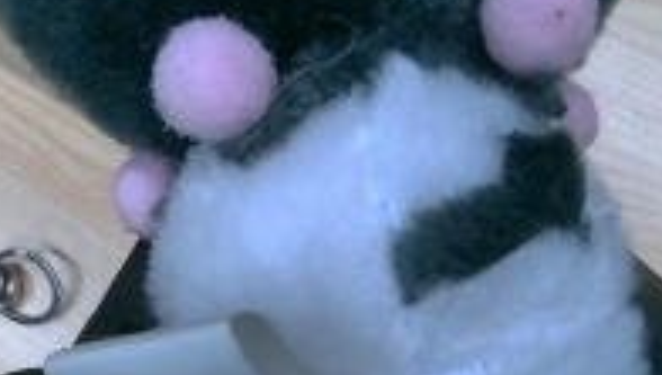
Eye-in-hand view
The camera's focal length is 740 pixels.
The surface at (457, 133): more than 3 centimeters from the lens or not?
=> yes
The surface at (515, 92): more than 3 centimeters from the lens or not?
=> yes
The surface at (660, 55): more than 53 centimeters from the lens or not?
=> no
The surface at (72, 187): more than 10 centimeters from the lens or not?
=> yes
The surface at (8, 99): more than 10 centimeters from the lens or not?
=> yes
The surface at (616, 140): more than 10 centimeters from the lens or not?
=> yes
